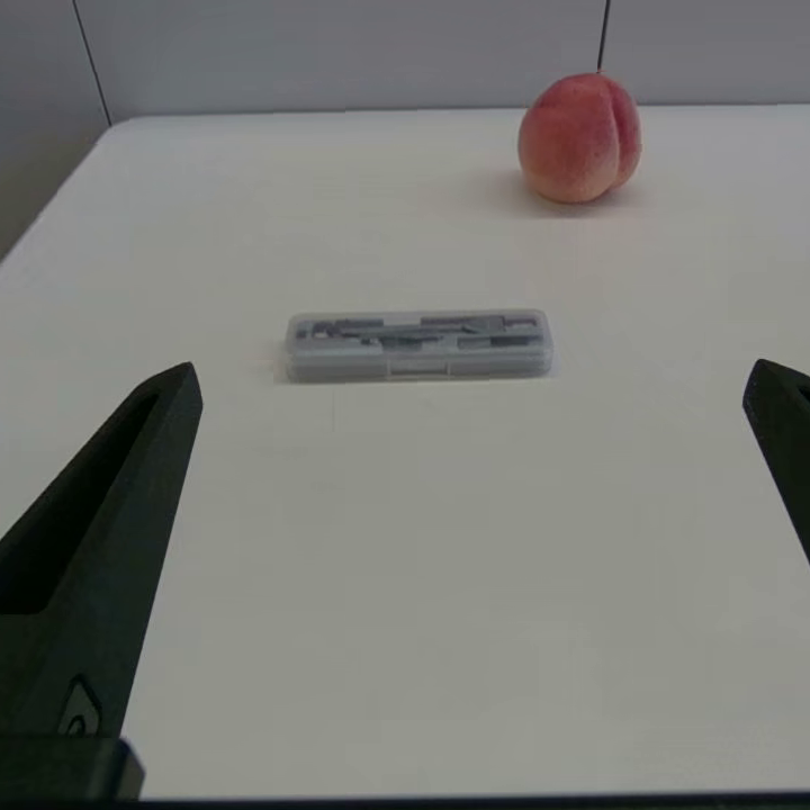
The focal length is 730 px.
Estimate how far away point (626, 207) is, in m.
0.466
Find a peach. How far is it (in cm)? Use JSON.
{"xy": [579, 138], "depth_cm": 42.9}
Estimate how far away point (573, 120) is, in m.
0.427
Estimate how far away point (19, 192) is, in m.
0.638
